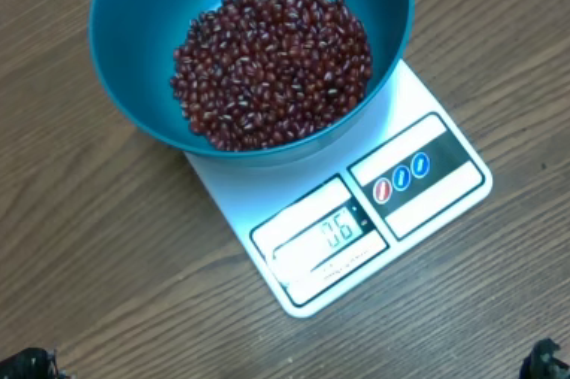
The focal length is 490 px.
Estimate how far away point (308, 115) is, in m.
0.28
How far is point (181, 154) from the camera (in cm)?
34.1
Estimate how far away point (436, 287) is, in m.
0.30
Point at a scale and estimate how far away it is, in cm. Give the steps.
Location: (327, 212)
Opposite edges: (240, 241), (445, 111)
Span in the image = sqrt((445 - 240)**2 + (241 - 111)**2) = 243 px
Actual span ~ 15.3 cm
Distance = focal length * actual span / span in the image = 490 * 15.3 / 243 = 30.9 cm
